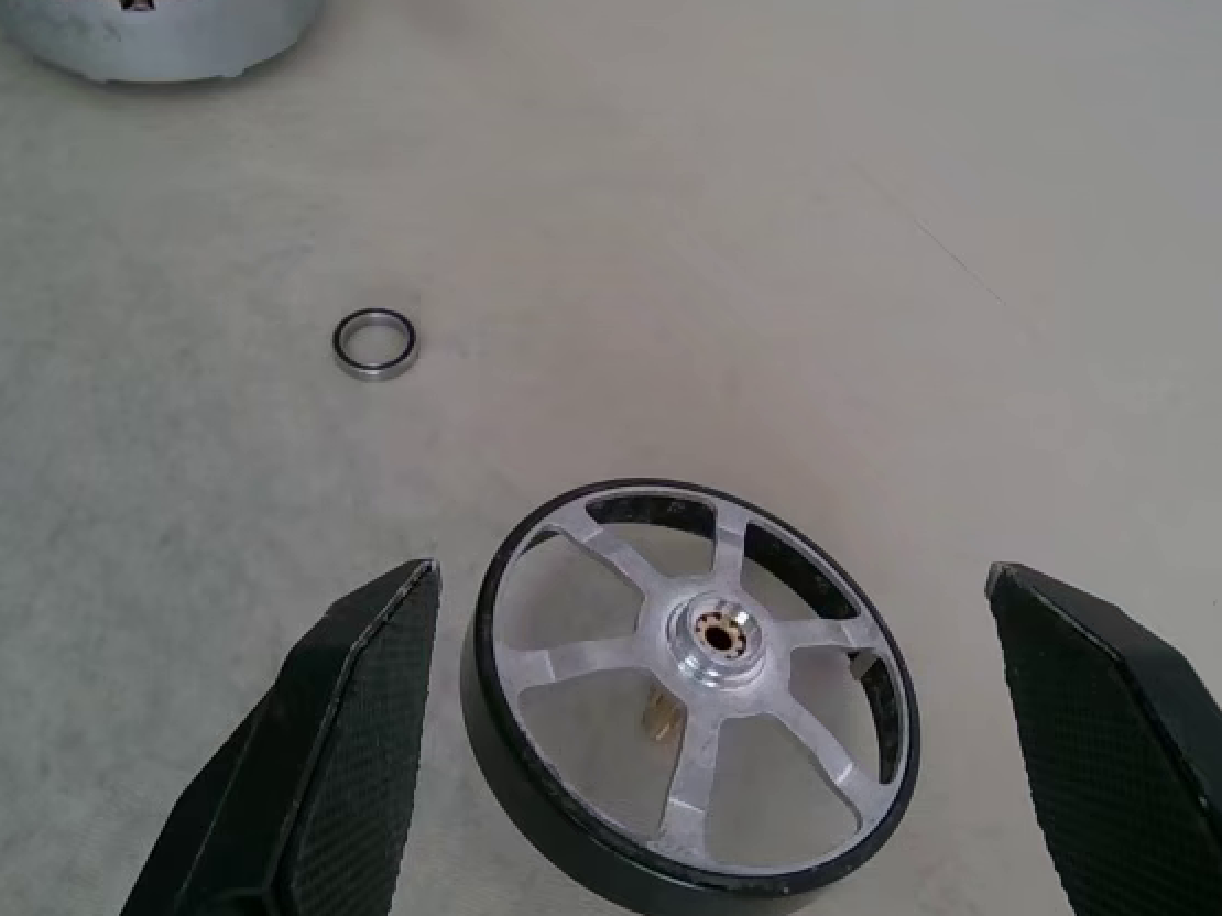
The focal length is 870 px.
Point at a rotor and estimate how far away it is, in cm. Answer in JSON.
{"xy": [692, 699], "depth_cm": 12.2}
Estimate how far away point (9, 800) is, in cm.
13.7
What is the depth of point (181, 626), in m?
0.156
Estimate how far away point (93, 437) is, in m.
0.174
